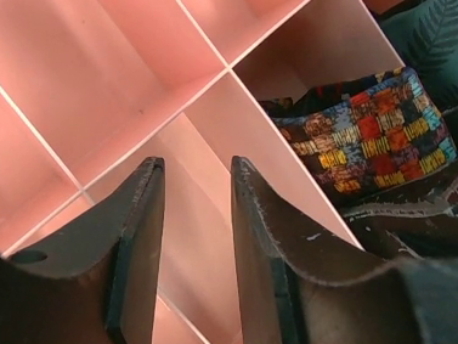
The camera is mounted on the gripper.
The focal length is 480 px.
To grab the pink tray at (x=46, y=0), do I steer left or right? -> left
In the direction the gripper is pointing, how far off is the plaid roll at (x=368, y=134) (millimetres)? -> 7
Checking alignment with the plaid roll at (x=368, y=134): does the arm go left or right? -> right
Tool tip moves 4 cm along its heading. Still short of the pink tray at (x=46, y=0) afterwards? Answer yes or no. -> yes
